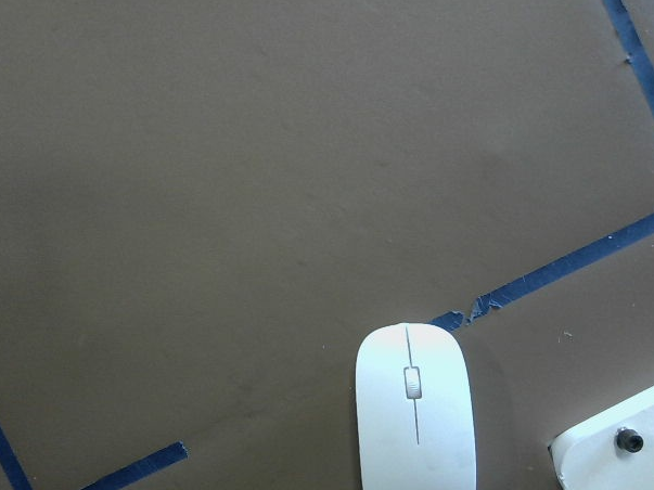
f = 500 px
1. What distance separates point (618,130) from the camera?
26.4 cm
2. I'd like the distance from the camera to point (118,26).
26.1 cm
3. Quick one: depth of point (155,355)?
26.7 cm
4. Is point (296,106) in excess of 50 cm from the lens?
no
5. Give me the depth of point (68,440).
26.9 cm
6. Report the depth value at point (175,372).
26.8 cm
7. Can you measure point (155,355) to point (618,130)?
27.0 cm
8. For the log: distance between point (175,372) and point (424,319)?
13.6 cm
